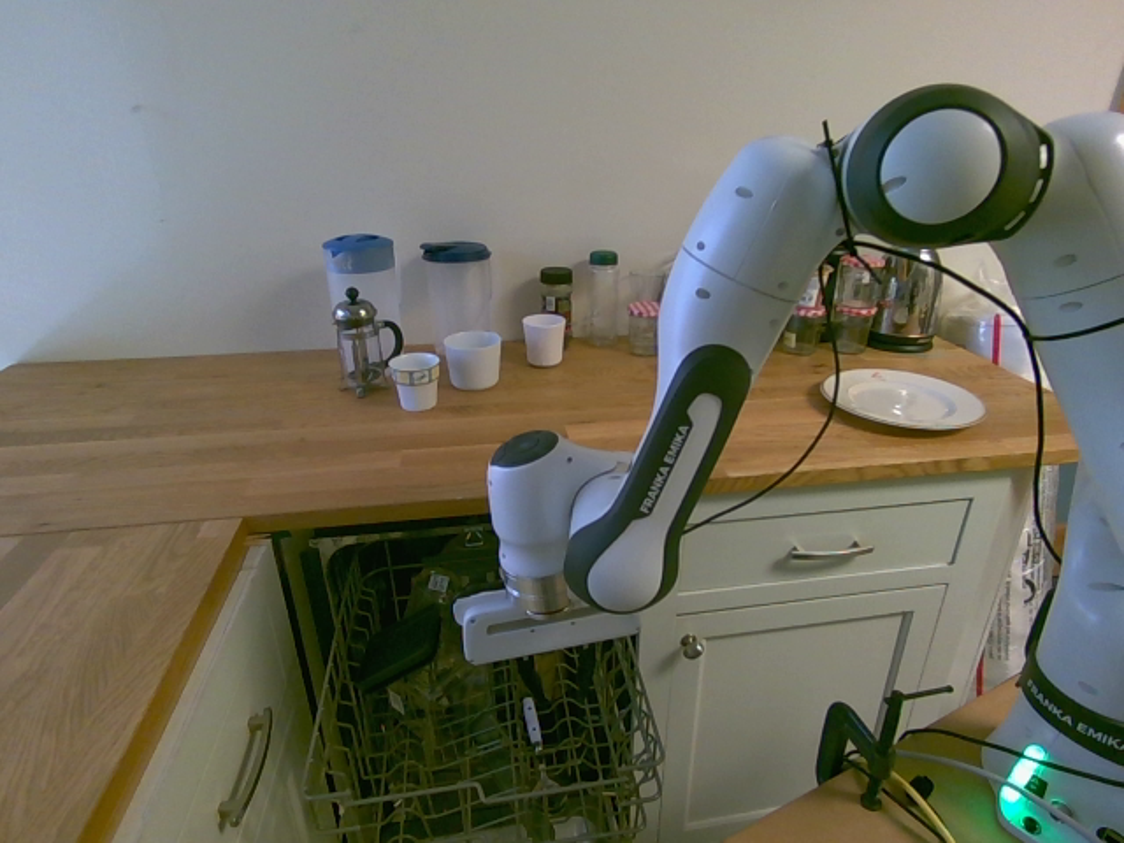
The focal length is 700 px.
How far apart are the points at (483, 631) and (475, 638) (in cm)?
1.2
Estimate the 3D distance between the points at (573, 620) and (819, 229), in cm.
46.2
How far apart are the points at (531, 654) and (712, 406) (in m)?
0.381
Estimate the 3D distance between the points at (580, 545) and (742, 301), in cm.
24.4
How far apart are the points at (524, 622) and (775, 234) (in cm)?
46.7
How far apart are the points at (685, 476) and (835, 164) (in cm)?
26.9
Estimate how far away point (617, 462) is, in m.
0.684
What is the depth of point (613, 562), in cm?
58.7
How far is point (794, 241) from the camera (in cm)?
54.3
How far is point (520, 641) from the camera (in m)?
0.759
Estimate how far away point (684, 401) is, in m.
0.556
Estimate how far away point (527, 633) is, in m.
0.755
